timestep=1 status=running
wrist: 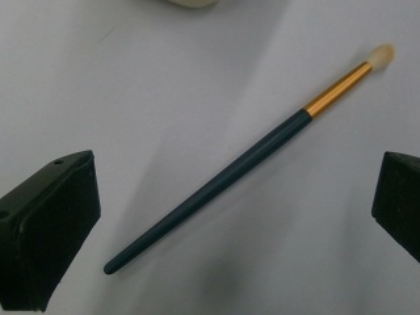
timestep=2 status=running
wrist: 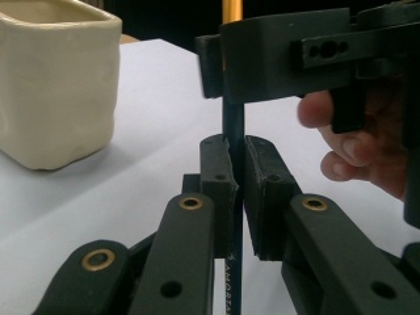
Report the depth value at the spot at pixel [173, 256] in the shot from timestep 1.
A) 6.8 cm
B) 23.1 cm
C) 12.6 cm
C) 12.6 cm
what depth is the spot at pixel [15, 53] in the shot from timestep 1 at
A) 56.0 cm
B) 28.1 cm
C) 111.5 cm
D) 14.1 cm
D) 14.1 cm
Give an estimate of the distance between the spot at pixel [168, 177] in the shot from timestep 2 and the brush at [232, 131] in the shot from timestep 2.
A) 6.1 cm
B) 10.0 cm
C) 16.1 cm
C) 16.1 cm
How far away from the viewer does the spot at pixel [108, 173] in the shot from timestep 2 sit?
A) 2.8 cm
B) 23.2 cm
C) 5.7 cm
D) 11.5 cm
B) 23.2 cm
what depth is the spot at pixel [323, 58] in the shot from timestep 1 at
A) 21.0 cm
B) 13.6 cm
B) 13.6 cm
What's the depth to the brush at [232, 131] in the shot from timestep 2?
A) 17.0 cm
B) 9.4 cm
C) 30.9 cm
B) 9.4 cm
